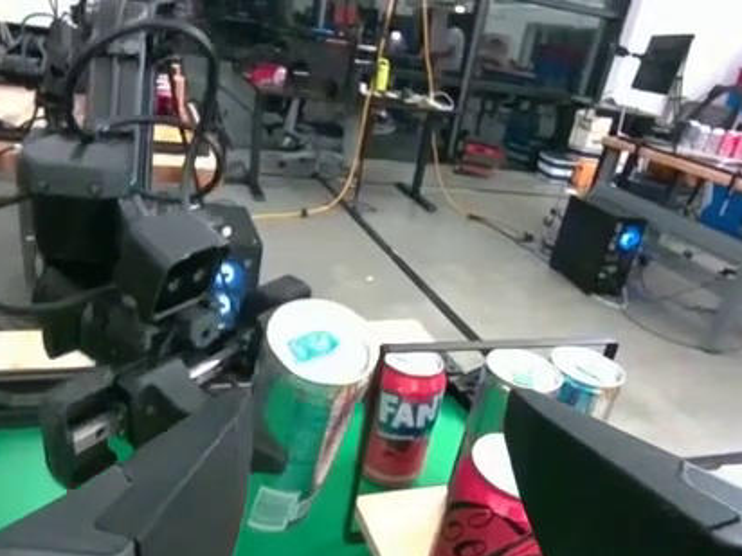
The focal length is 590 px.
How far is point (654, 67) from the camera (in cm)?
372.5
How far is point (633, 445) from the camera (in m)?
0.08
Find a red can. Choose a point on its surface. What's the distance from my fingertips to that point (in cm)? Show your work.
Where the fingertips would meet: at (393, 419), depth: about 10.9 cm
Red can: at (415, 380), depth: about 48.8 cm
Forward = object depth - fingertip depth = 48.8 - 10.9 = 37.9 cm
Right of the fingertips: about 5.4 cm
Down from the fingertips: about 3.2 cm
Distance = sqrt(forward^2 + right^2 + down^2) = sqrt(37.9^2 + 5.4^2 + 3.2^2) = 38.4 cm
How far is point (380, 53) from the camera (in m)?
3.58
